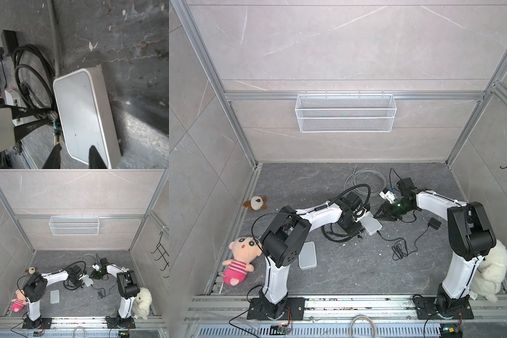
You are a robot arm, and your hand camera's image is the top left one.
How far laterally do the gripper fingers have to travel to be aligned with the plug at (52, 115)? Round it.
Left: 4 cm.

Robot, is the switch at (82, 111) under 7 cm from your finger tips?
Yes.

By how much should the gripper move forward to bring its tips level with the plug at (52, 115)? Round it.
About 8 cm.

